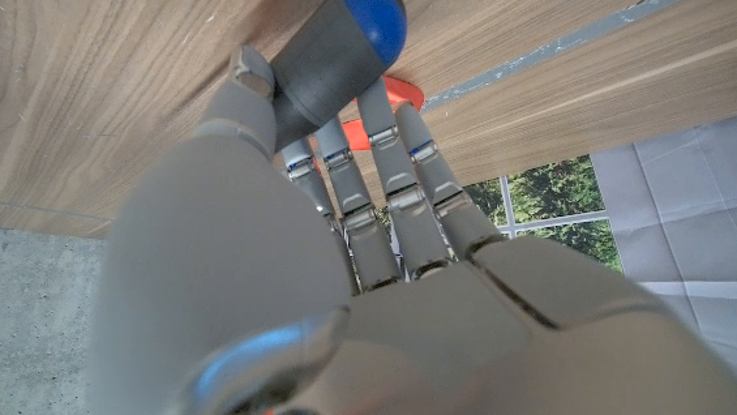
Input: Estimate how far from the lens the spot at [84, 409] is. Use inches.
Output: 25.4
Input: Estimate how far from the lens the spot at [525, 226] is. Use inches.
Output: 19.0
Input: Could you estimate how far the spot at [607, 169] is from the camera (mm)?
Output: 449
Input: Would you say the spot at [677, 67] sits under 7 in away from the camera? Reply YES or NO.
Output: NO
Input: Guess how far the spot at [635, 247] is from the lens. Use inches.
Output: 16.2
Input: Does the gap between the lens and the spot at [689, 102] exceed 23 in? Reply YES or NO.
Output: NO
